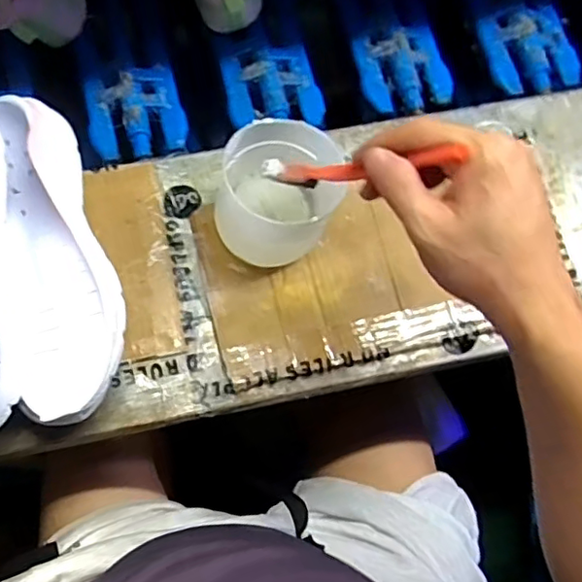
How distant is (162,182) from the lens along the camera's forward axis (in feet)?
1.780

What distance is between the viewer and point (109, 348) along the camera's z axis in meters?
0.429

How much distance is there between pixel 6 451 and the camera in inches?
17.42

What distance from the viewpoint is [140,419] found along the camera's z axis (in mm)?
468

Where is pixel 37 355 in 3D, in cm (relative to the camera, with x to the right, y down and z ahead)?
(-19.4, 4.9, 42.7)

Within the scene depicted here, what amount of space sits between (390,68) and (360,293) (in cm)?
26.3

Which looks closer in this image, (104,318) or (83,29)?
(104,318)

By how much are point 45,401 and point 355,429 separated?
19.81 inches

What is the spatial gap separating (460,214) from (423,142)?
0.152 ft

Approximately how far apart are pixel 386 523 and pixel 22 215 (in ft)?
1.454

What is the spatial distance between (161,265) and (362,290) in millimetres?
177

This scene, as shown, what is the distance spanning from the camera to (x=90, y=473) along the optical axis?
0.616 m

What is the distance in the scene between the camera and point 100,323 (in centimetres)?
43.5

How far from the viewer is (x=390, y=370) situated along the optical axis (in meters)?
0.528

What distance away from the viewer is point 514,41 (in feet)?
2.325

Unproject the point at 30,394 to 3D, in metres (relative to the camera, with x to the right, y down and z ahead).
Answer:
(-0.194, 0.078, 0.413)

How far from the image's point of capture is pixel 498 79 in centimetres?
69.3

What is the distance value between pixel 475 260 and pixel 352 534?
0.343 meters

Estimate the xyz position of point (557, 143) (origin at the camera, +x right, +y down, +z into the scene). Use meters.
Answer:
(0.243, -0.131, 0.636)
